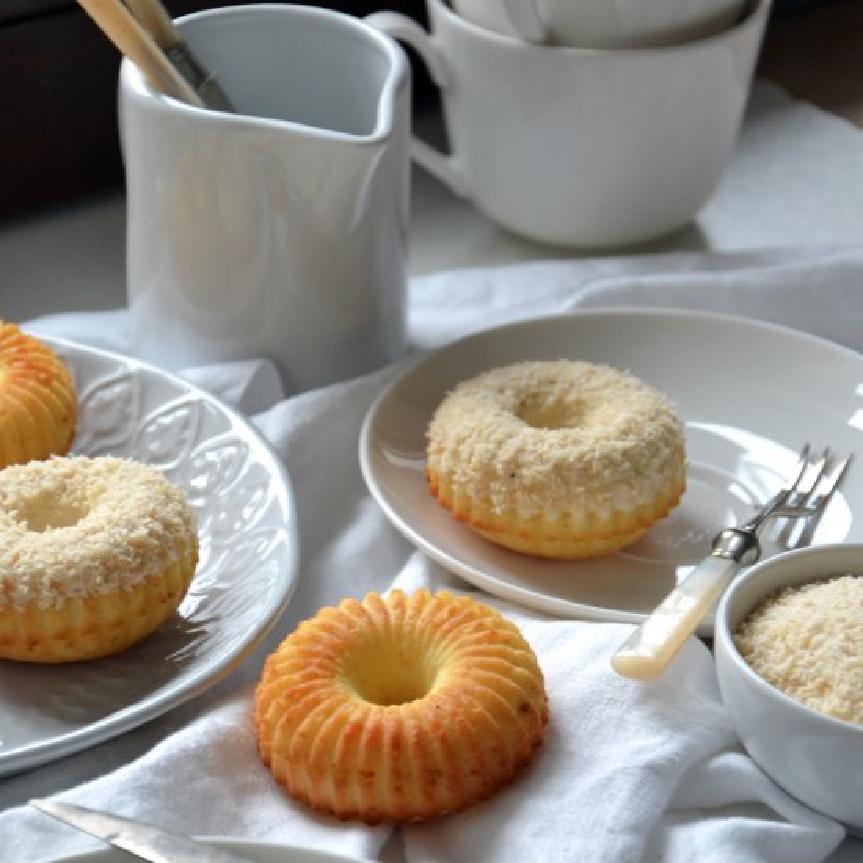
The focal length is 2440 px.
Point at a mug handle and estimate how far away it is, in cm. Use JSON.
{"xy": [440, 79], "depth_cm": 88.0}
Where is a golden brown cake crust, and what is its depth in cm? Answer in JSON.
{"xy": [399, 706], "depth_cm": 61.9}
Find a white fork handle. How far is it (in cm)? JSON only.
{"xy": [673, 620], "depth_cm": 64.3}
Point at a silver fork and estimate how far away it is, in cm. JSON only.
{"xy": [722, 567], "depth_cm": 67.0}
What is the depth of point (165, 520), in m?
0.670
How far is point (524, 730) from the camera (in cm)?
62.3
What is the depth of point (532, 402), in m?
0.742
